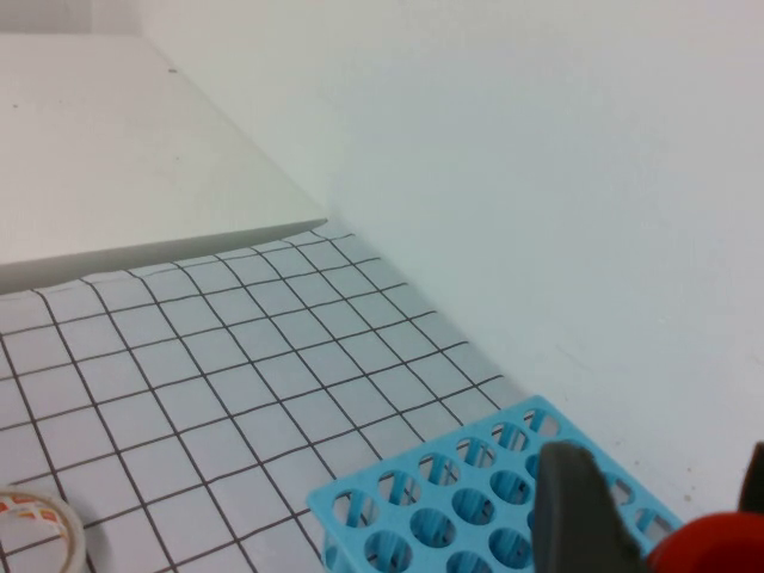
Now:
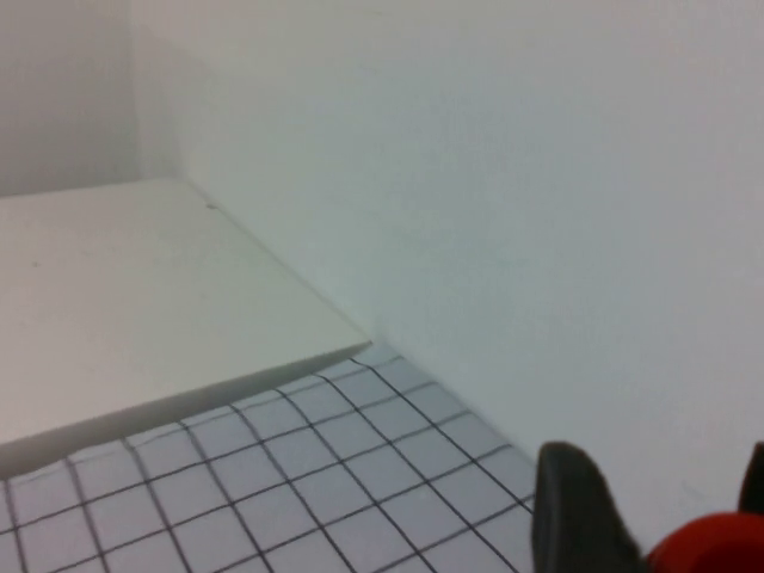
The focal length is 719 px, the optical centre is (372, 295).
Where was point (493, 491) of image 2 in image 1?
[421, 341]
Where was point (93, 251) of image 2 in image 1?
[72, 101]
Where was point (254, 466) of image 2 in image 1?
[240, 302]
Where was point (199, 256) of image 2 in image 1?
[173, 121]
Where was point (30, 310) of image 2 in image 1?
[24, 149]
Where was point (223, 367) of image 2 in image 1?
[206, 223]
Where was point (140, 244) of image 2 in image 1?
[115, 100]
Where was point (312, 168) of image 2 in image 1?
[297, 61]
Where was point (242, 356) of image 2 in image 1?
[221, 216]
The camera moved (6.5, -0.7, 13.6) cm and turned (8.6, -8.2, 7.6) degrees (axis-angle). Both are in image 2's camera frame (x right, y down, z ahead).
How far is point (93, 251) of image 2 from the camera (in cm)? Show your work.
In image 1: (72, 101)
Lens distortion: small
Without the rotation = (72, 101) rotated by (-8.6, 8.2, -7.6) degrees = (178, 251)
Parallax in x = 178 - 93 = 85 px
Pixels from centre = 178 - 372 = -194 px
Depth = (focal length · move right - pixels from centre · move ahead) / parallax = (719 · 6.5 - (-194) · 13.6) / 85 = (4673.5 - (-2638.4)) / 85 = 7311.9 / 85 = 86.0 cm
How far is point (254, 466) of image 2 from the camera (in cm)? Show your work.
In image 1: (240, 302)
Lens distortion: small
Without the rotation = (240, 302) rotated by (-8.6, 8.2, -7.6) degrees = (352, 420)
Parallax in x = 352 - 254 = 98 px
Pixels from centre = 352 - 372 = -20 px
Depth = (focal length · move right - pixels from centre · move ahead) / parallax = (719 · 6.5 - (-20) · 13.6) / 98 = (4673.5 - (-272)) / 98 = 4945.5 / 98 = 50.5 cm
